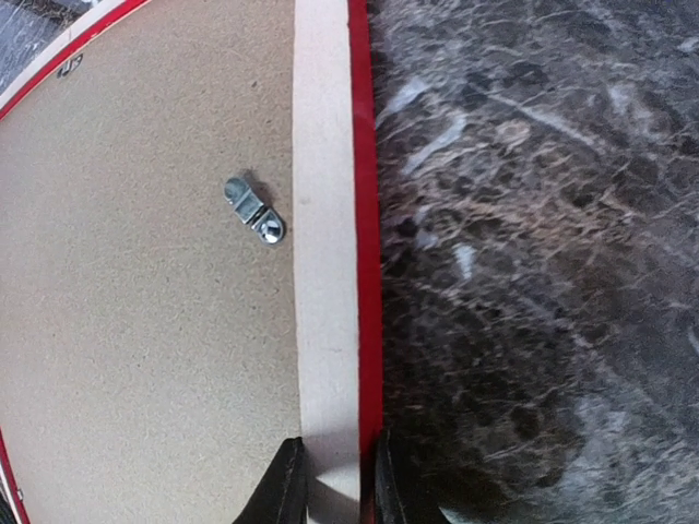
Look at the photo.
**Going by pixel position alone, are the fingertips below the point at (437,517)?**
No.

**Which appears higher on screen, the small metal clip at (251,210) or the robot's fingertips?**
The small metal clip at (251,210) is higher in the picture.

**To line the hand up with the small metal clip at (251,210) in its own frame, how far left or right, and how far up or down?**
It's 27mm left and 54mm up.

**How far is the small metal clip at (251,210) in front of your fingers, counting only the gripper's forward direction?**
About 44mm.

